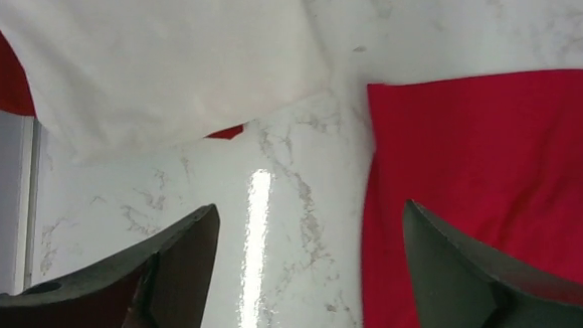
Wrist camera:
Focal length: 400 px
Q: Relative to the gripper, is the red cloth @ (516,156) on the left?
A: No
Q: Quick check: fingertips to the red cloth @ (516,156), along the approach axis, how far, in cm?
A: Approx. 15.8 centimetres
